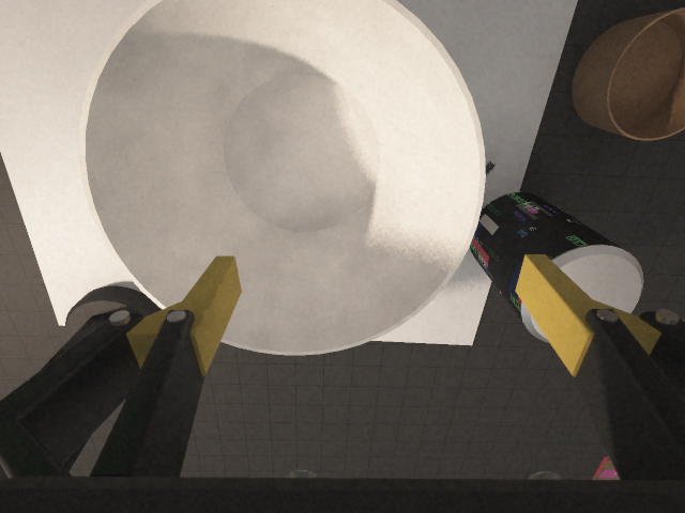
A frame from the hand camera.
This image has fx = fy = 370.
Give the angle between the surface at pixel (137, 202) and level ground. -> 71 deg
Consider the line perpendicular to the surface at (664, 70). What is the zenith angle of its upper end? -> 0 deg
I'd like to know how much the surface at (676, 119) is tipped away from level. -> 88 deg
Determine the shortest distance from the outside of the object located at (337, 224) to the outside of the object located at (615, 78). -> 0.117 meters
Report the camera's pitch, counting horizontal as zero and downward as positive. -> 63 deg
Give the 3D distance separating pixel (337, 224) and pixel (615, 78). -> 0.230 meters
